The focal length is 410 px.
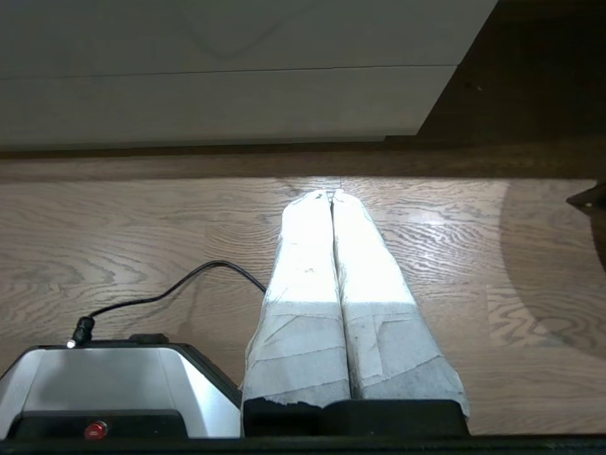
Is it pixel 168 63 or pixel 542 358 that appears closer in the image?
pixel 168 63

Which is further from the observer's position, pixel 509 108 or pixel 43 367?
pixel 509 108

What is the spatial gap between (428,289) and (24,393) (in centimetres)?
74.7

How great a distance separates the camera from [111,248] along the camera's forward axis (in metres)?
0.900

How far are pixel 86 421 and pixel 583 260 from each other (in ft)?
3.241

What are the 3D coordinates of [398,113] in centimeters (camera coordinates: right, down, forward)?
(17.3, -20.7, 74.1)

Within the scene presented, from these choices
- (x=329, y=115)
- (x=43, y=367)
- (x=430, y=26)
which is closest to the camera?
(x=430, y=26)

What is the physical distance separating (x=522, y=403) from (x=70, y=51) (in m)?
0.999

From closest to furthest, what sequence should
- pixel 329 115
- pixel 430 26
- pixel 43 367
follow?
pixel 430 26 → pixel 43 367 → pixel 329 115

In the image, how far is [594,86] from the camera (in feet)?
3.103

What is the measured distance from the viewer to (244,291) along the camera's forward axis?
2.871ft

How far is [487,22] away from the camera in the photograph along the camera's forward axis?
0.978 meters

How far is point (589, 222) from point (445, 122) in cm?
37.4

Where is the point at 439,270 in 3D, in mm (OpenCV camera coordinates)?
(290, 91, 872)

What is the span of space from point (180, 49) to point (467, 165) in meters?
0.659

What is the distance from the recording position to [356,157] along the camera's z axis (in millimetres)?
925

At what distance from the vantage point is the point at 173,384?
0.601 meters

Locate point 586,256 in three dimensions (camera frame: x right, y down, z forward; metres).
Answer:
(0.603, 0.063, 0.871)

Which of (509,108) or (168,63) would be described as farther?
(509,108)

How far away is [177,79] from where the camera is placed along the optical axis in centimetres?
60.9

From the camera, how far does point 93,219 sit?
0.914 metres

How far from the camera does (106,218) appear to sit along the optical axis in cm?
91.4

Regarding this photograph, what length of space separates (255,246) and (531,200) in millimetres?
612
